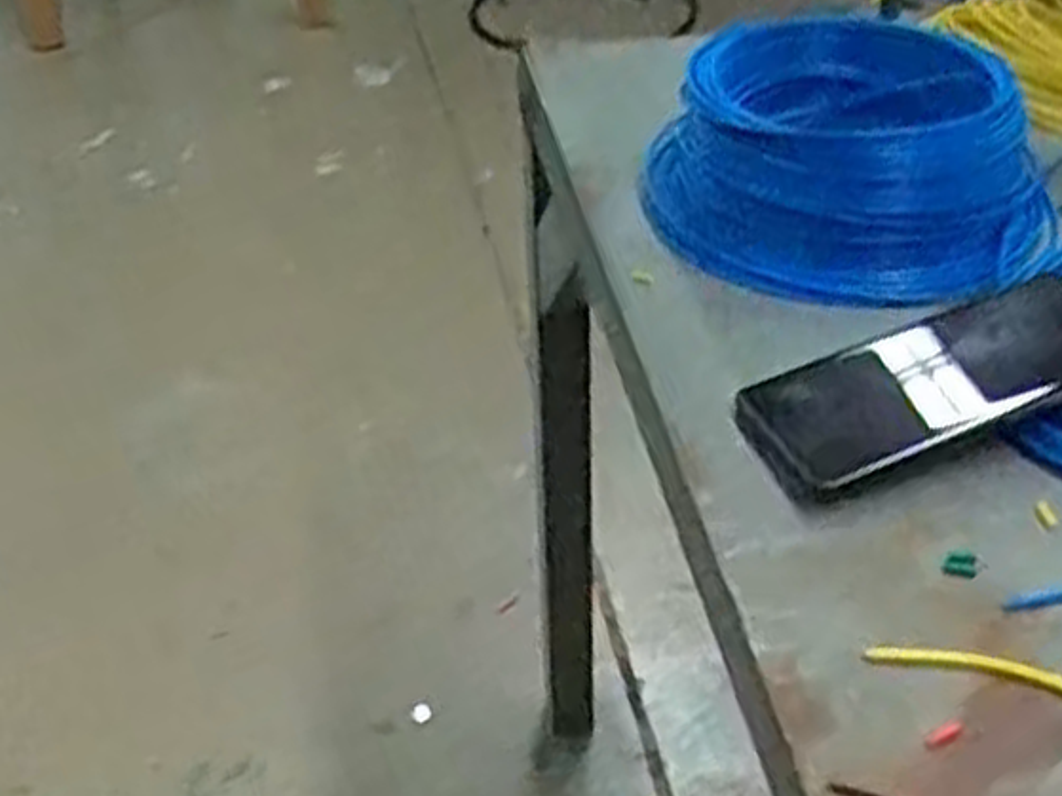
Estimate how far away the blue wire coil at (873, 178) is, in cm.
71.7
